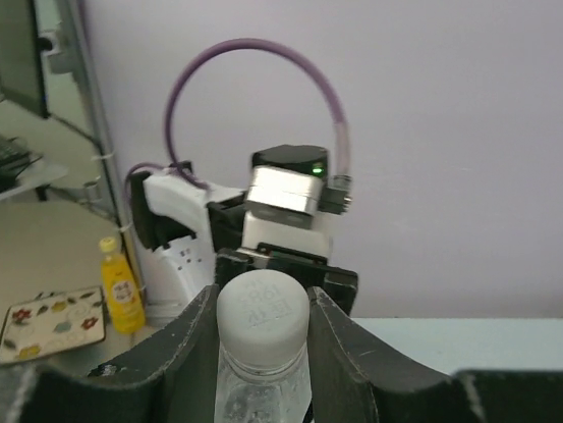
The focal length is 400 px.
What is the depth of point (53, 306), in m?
0.941
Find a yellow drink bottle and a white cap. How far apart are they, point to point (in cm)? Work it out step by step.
Yellow drink bottle: pixel (119, 285), depth: about 81.0 cm
White cap: pixel (262, 306), depth: about 13.6 cm
Gap in the image plane: about 30.7 cm
Depth gap = 81.0 - 13.6 = 67.4 cm
Distance = sqrt(gap in the image plane^2 + depth gap^2) = sqrt(30.7^2 + 67.4^2) = 74.1 cm
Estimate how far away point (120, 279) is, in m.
0.806
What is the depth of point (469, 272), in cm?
89.5
